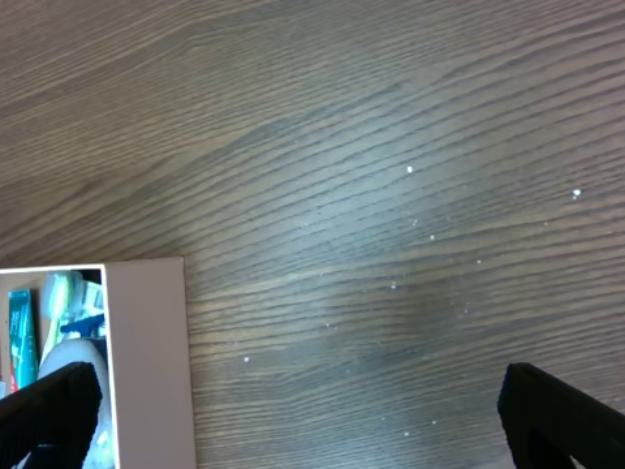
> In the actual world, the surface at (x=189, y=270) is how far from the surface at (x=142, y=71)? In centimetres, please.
17.3 centimetres.
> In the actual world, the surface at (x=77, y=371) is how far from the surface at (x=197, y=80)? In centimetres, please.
30.3 centimetres.
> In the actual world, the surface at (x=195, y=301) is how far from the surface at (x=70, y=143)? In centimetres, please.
17.9 centimetres.
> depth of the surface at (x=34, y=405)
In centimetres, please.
7.2 centimetres.
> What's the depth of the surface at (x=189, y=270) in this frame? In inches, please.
13.4 inches.
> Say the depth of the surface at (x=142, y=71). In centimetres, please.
34.9 centimetres.
